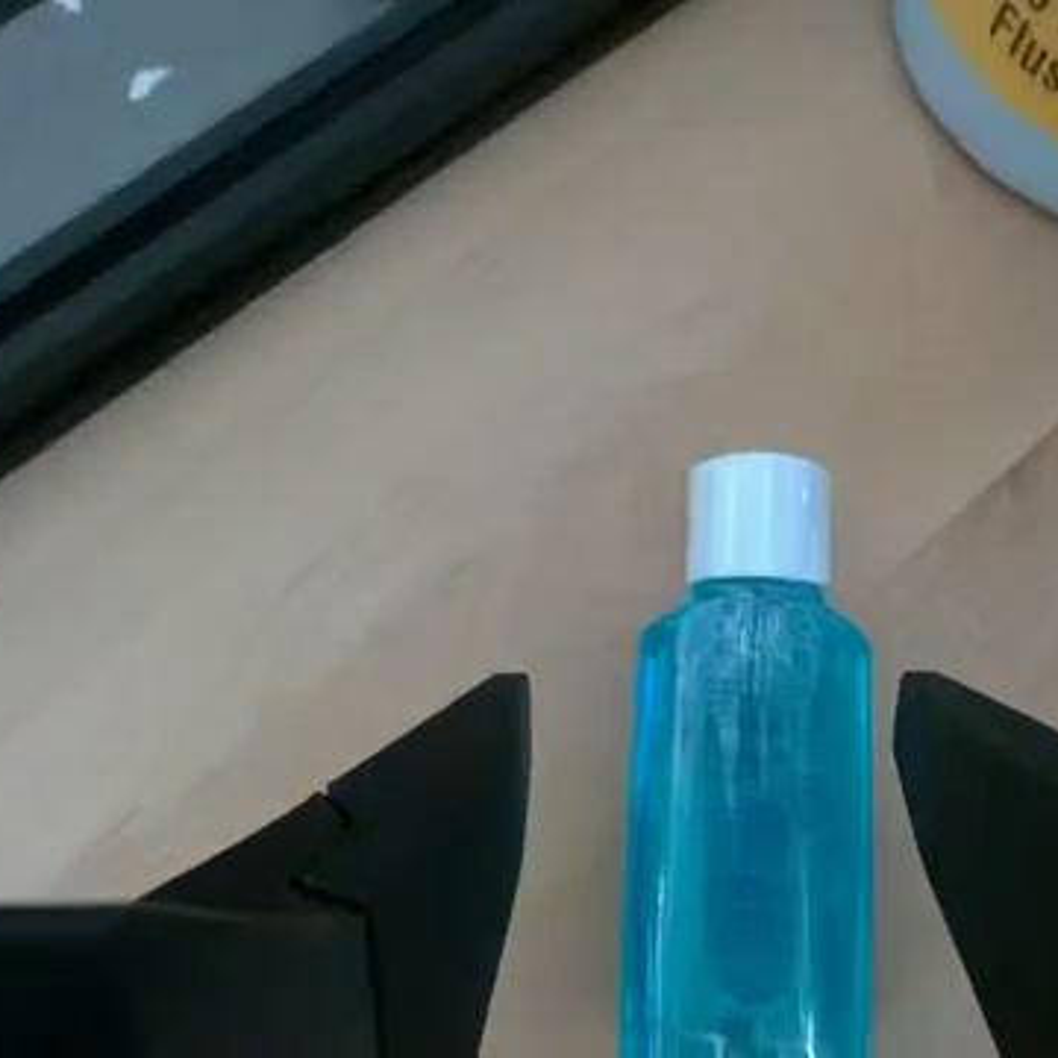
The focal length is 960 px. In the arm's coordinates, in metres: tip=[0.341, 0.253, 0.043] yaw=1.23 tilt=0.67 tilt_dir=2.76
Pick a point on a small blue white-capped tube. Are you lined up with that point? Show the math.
Small blue white-capped tube: pixel (753, 794)
Going straight down, the gripper lands at: (691, 729)
Gap right in the image ≈ 0.008 m
Gap up in the image ≈ -0.009 m
Image right, in the arm's axes = (cos(yaw), sin(yaw)) = (cos(1.23), sin(1.23)) = (0.334, 0.942)
Image up, in the arm's axes = (-sin(yaw), cos(yaw)) = (-0.942, 0.334)
Move = gap right · image right + gap up · image up = 0.008 · (0.334, 0.942) + (-0.009) · (-0.942, 0.334) = (0.011, 0.005) m
New position = tip + move = (0.341, 0.253) + (0.011, 0.005) = (0.352, 0.258) m
Length of the move = √(0.011² + 0.005²) = 0.012 m
Lined up (within 0.02 m)? 0.012 < 0.02, so yes
